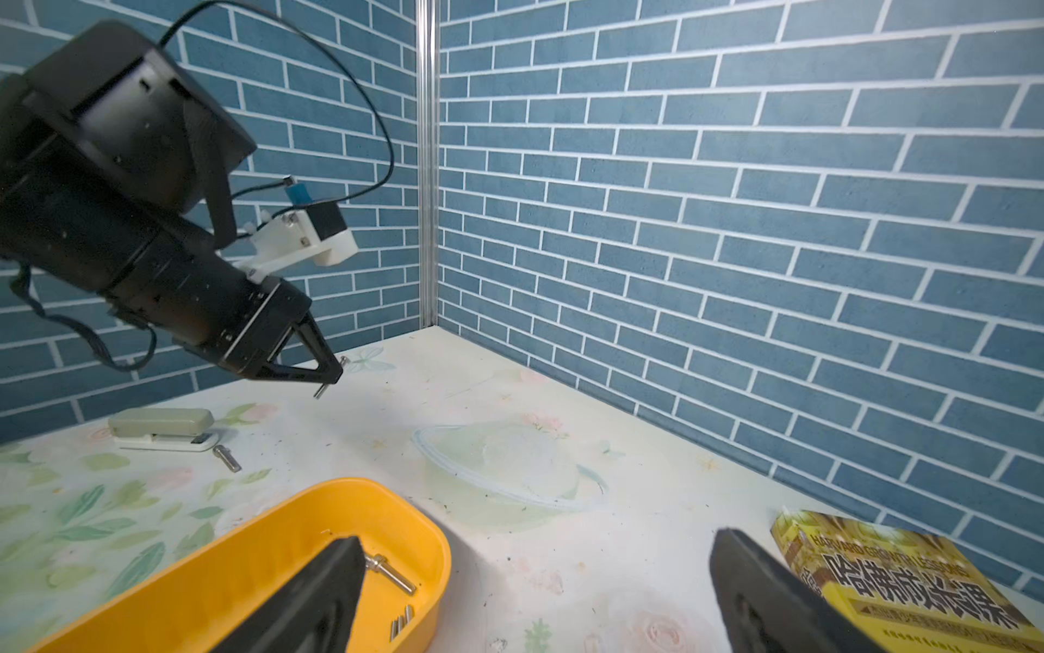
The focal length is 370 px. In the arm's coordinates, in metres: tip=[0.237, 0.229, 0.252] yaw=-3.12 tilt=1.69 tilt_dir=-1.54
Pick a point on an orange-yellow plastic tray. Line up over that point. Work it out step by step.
Orange-yellow plastic tray: pixel (179, 613)
Spot straight below the gripper: below the picture
Gap right in the picture ≈ -0.238 m
Gap up in the picture ≈ 0.111 m
Picture right, in the arm's axes = (cos(yaw), sin(yaw)) = (cos(-3.12), sin(-3.12)) = (-1.000, -0.022)
Picture up, in the arm's axes = (-sin(yaw), cos(yaw)) = (0.022, -1.000)
Move = gap right * picture right + gap up * picture up = -0.238 * (-1.000, -0.022) + 0.111 * (0.022, -1.000) = (0.240, -0.106) m
Goal = tip + move = (0.237, 0.229) + (0.240, -0.106) = (0.477, 0.123) m
Distance to move = sqrt(0.240^2 + (-0.106)^2) = 0.262 m
Lined up before the move (within 0.02 m)? 0.262 >= 0.02, so no
